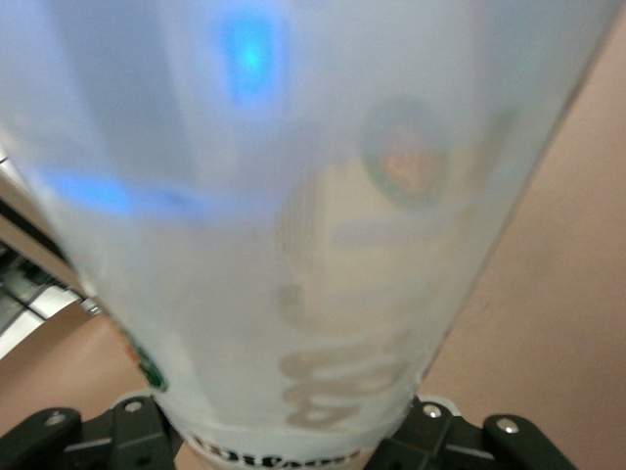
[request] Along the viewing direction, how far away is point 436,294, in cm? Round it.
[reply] Approximately 15 centimeters.
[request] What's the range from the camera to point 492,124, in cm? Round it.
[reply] Approximately 6 centimeters.
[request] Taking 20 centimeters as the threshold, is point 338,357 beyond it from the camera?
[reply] No.
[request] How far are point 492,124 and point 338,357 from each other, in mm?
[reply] Approximately 49 millimeters.
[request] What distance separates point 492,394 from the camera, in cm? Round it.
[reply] Approximately 36 centimeters.
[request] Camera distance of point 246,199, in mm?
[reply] Approximately 56 millimeters.
